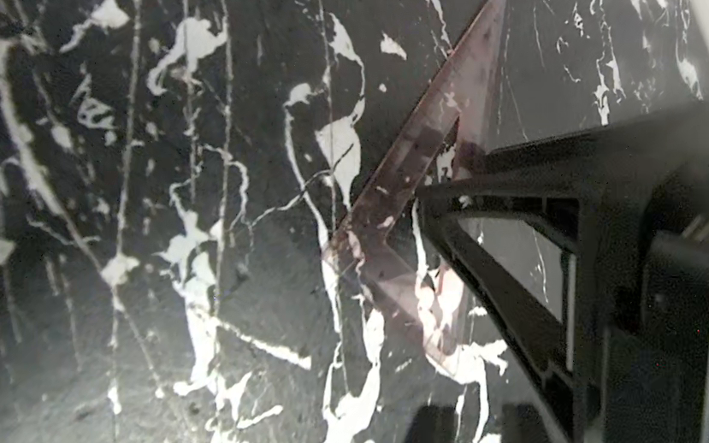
Prompt: camera to the spot at pixel 76,158 distance pls
Give it in mm. Just the number.
Response: 135

Prompt: How far does the camera sit from the spot at pixel 126,221? Give it in mm. Just the number.
Response: 142

Prompt: Find the depth of the spot at pixel 79,406. Give it in mm. Just the number.
Response: 143

